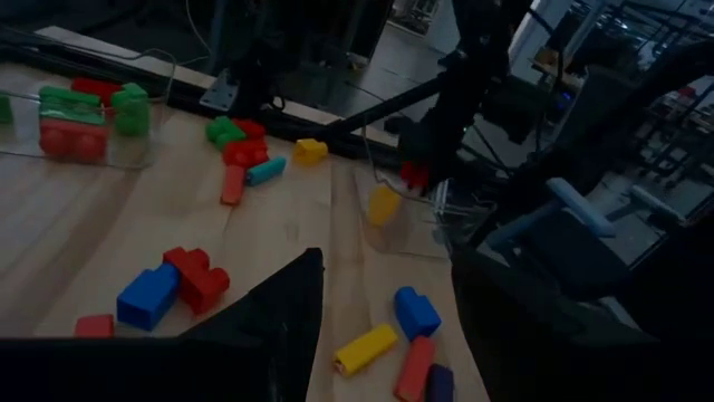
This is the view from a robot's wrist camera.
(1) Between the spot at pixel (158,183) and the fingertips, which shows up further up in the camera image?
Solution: the spot at pixel (158,183)
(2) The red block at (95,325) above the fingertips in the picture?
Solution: no
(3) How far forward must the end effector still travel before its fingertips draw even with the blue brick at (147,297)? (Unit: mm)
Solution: 165 millimetres
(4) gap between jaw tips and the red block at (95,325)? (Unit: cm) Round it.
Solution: 30 centimetres
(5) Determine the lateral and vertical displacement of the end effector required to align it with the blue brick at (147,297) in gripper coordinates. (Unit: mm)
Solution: left: 193 millimetres and down: 126 millimetres
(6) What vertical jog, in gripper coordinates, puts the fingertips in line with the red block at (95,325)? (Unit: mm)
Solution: down: 138 millimetres
